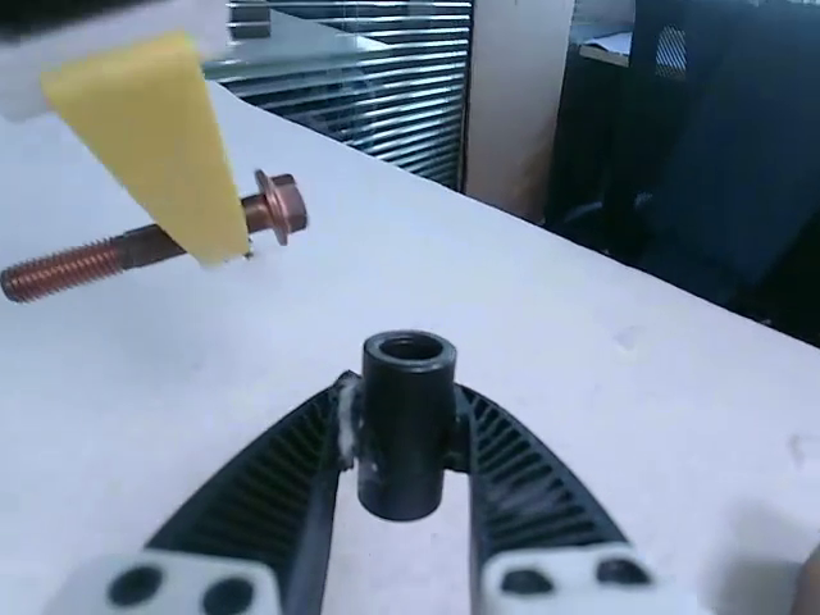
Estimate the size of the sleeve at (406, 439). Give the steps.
Actual span: about 4.2 cm
Edge pixels: (406, 331), (406, 520)
Apparent span = 520 - 331 = 189 px
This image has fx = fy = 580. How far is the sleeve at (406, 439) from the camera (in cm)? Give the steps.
Distance from the camera = focal length * actual span / apparent span = 580 * 4.2 / 189 = 12.9 cm
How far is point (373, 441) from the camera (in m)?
0.124
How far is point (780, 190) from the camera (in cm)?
44.0
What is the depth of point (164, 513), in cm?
23.1
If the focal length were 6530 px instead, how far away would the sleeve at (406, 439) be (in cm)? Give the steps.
Distance from the camera = focal length * actual span / apparent span = 6530 * 4.2 / 189 = 145.1 cm
